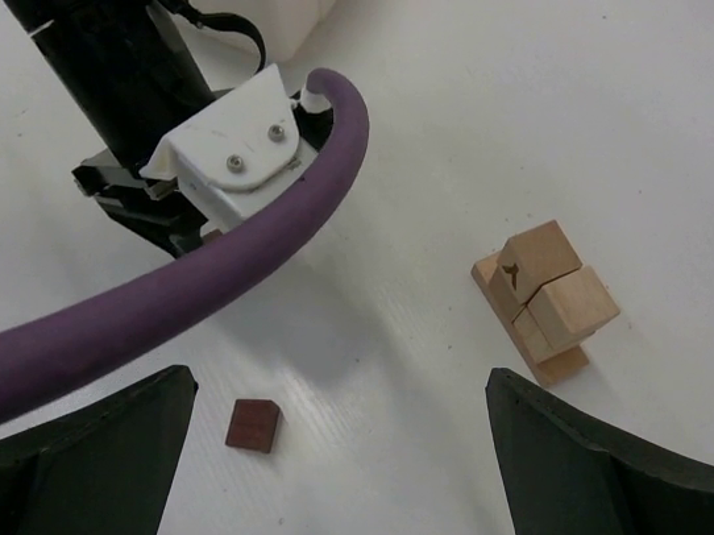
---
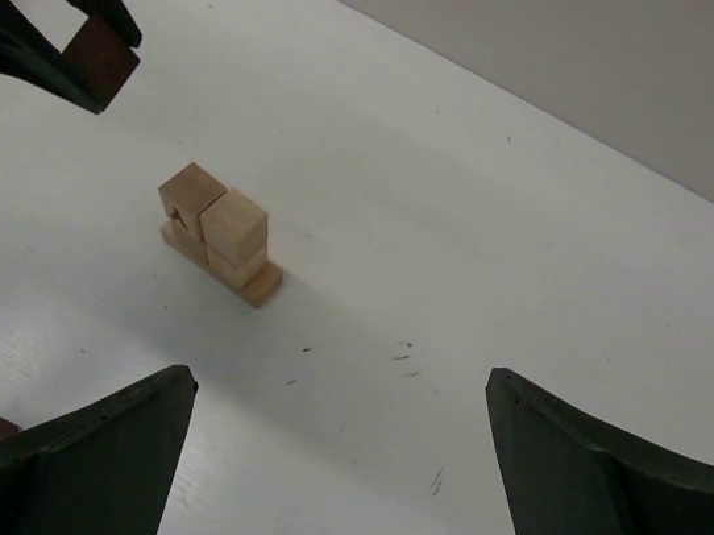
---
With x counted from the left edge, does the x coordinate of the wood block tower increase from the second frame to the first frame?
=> yes
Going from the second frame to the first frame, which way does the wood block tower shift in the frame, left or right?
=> right
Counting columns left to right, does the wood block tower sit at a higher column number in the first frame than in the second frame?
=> yes
